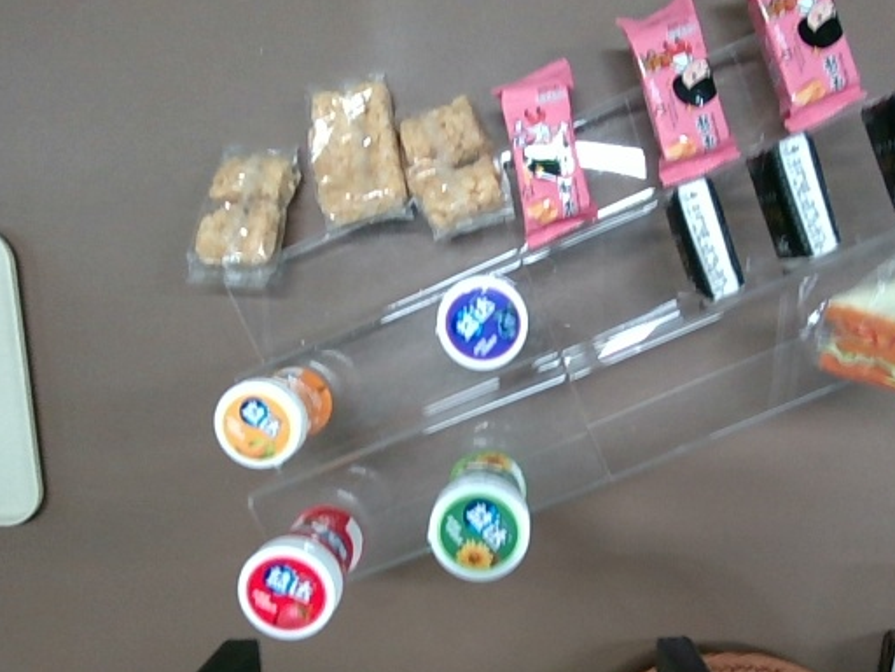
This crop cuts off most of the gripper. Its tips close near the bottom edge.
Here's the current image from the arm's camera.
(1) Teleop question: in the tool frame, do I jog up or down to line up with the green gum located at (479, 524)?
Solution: Down
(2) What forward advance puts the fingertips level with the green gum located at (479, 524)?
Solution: 20.6 cm
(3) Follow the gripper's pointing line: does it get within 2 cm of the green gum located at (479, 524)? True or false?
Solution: False
